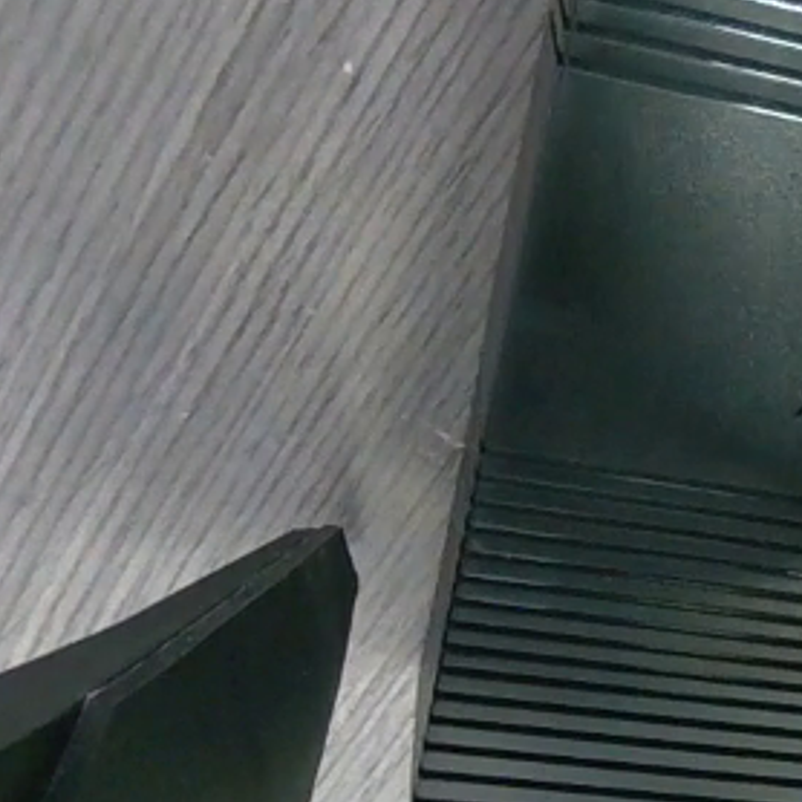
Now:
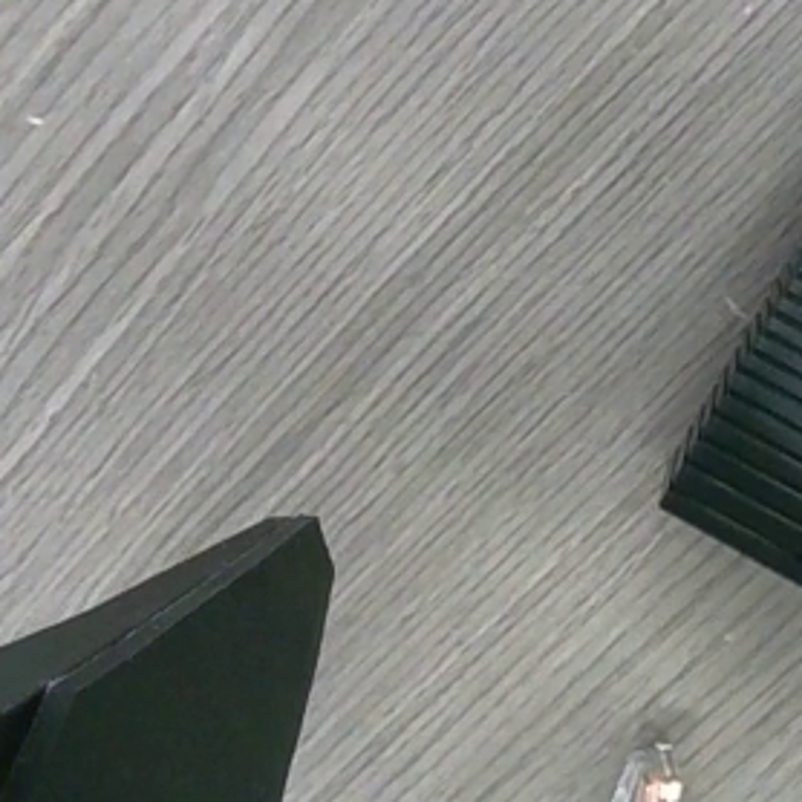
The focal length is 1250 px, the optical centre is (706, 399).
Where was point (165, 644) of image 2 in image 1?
on the gripper
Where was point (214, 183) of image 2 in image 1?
out of view
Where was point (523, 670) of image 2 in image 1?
out of view
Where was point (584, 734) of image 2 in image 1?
out of view
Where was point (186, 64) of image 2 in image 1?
out of view
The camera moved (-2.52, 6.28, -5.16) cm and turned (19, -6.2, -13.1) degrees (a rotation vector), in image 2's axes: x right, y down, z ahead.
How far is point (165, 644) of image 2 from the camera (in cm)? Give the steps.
In image 1: it moves with the camera, so can't triangulate
Depth by eye ≈ 10.7 cm
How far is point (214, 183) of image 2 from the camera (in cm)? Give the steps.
In image 1: out of view, so can't triangulate
Depth by eye ≈ 19.7 cm
